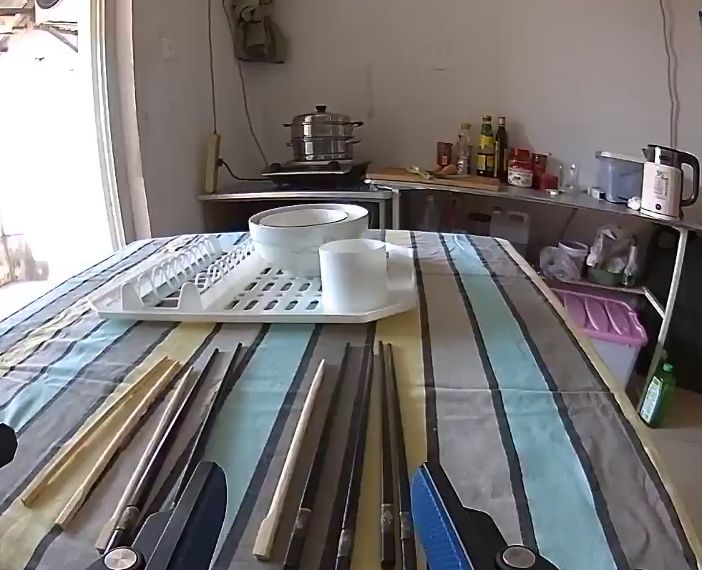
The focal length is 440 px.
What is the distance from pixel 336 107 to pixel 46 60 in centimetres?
211.3

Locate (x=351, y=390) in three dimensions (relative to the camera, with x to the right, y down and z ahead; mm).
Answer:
(1, 78, 323)

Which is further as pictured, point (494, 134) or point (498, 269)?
point (494, 134)

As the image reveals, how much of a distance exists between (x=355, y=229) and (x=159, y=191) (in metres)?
1.12

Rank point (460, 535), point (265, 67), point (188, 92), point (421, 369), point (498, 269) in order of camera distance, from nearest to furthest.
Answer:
1. point (460, 535)
2. point (421, 369)
3. point (498, 269)
4. point (188, 92)
5. point (265, 67)

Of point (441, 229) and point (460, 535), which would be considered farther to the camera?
point (441, 229)

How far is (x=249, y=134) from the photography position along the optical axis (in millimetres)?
1853

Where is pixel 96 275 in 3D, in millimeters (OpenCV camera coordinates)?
(-414, -30, 642)

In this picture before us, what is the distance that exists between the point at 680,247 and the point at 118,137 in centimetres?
187.4

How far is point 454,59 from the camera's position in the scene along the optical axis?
1.62 meters

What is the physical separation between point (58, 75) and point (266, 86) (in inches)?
63.10

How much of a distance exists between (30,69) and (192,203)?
6.985ft

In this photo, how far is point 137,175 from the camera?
1.33 meters

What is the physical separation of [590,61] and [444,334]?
5.475ft

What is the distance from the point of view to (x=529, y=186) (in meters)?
1.53

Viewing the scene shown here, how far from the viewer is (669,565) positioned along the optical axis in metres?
0.15

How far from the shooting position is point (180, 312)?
1.460 feet

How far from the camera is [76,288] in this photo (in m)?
0.58

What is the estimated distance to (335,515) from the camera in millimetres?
207

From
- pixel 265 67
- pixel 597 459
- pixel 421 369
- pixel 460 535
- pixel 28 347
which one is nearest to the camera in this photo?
pixel 460 535

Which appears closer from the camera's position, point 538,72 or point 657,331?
point 657,331

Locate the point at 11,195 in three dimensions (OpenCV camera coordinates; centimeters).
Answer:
(-255.3, -82.7, 261.8)

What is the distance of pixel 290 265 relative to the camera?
53.6cm
